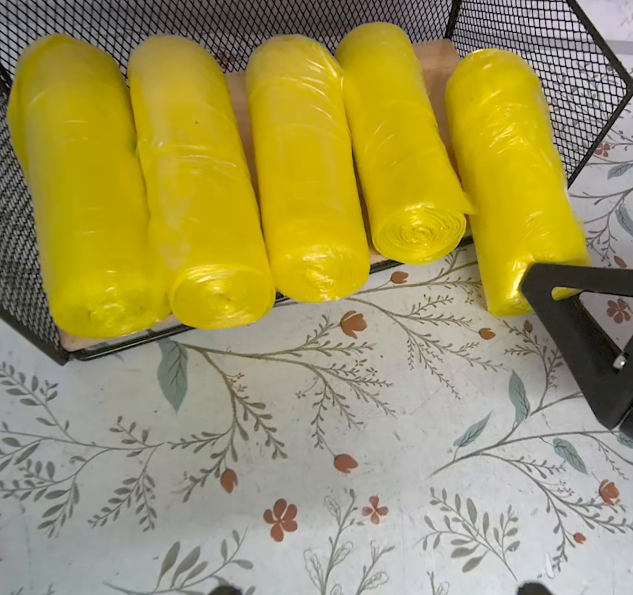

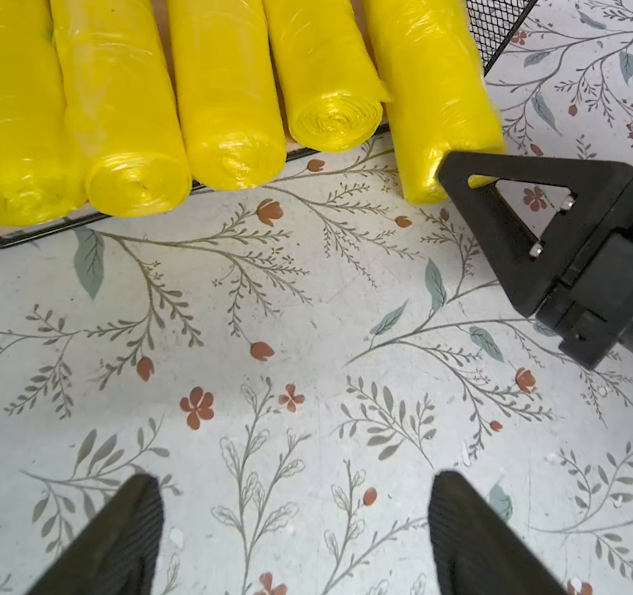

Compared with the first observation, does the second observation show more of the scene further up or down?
down
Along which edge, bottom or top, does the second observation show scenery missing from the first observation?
bottom
